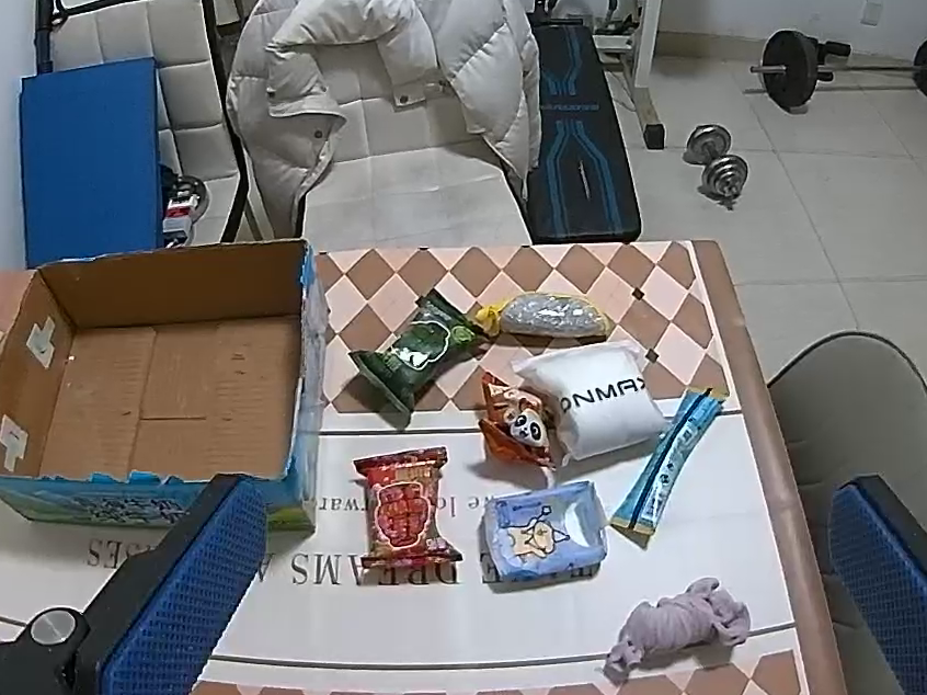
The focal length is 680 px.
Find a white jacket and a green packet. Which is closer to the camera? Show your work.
White jacket: at (439, 9), depth ≈ 118.5 cm
Green packet: at (439, 330), depth ≈ 66.2 cm
Compare the depths: 66.2 < 118.5
Closer: green packet
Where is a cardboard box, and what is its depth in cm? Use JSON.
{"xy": [147, 375], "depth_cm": 63.5}
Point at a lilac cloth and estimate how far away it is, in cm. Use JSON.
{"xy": [695, 617], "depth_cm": 47.5}
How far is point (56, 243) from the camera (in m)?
1.034
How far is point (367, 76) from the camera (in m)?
1.242
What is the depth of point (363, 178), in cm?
131.3
